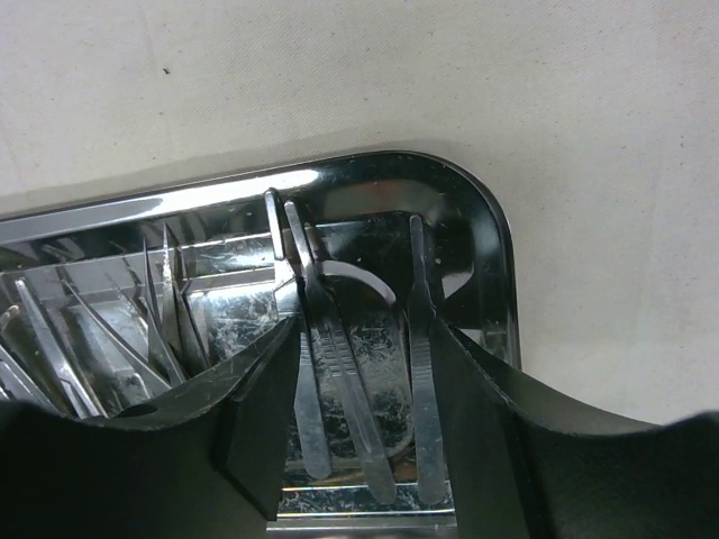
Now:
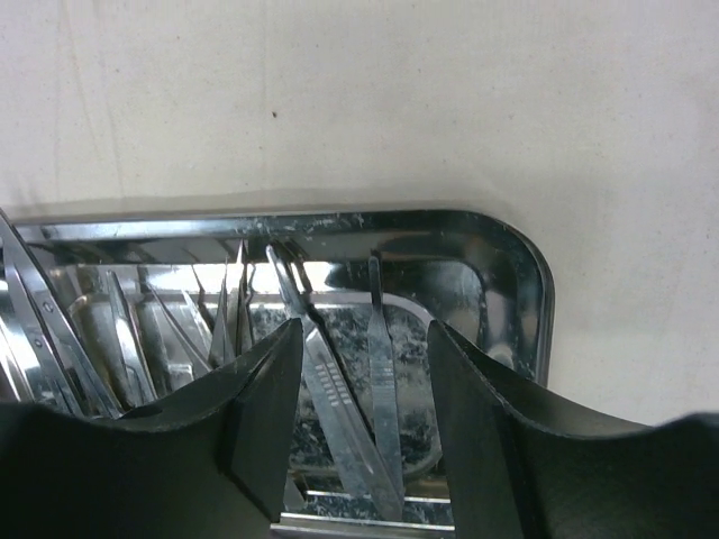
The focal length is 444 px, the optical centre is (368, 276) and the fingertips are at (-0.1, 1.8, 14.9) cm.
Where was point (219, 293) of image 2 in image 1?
[151, 285]
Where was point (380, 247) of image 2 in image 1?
[312, 209]
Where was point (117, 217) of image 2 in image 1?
[27, 213]
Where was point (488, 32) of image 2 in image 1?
out of view
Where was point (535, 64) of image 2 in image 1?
out of view
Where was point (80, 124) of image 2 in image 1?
out of view
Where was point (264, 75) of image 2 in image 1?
[146, 26]
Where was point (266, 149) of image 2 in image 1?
[167, 114]
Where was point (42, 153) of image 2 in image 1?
out of view
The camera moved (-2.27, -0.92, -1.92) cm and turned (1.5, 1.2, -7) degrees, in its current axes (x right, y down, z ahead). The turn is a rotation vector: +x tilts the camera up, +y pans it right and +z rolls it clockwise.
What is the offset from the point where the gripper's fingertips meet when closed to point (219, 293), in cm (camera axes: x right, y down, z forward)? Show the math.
Match in image 1: (151, 285)
Lens distortion: small
With the camera's turn undone = (151, 285) rotated by (-1.5, -1.2, 7) degrees = (139, 269)
Parallax in x = 139 - 219 = -80 px
Pixels from centre = 139 - 368 = -229 px
Depth = (focal length * move right - pixels from centre * move ahead) / parallax = (444 * (-2.27) - (-229) * (-1.92)) / (-80) = (-1007.88 - 439.68) / (-80) = -1447.56 / (-80) = 18.1 cm
Right of the camera = (x - centre x) * depth / focal length = (219 - 368) * 18.1 / 444 = -6.1 cm
Down from the camera = (y - centre y) * depth / focal length = (293 - 276) * 18.1 / 444 = 0.7 cm
Offset = (right, down, depth) - fingertips = (-6.1, 0.7, 18.1) - (-0.1, 1.8, 14.9) = (-6.0, -1.1, 3.2) cm
Between the fingers? no
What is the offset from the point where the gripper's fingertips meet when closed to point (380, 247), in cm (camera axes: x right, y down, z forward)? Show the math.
Match in image 1: (312, 209)
Lens distortion: small
With the camera's turn undone = (312, 209) rotated by (-1.5, -1.2, 7) degrees = (311, 214)
Parallax in x = 311 - 380 = -69 px
Pixels from centre = 311 - 368 = -57 px
Depth = (focal length * move right - pixels from centre * move ahead) / parallax = (444 * (-2.27) - (-57) * (-1.92)) / (-69) = (-1007.88 - 109.44) / (-69) = -1117.32 / (-69) = 16.2 cm
Right of the camera = (x - centre x) * depth / focal length = (380 - 368) * 16.2 / 444 = 0.4 cm
Down from the camera = (y - centre y) * depth / focal length = (247 - 276) * 16.2 / 444 = -1.1 cm
Offset = (right, down, depth) - fingertips = (0.4, -1.1, 16.2) - (-0.1, 1.8, 14.9) = (0.5, -2.9, 1.3) cm
Between the fingers? no
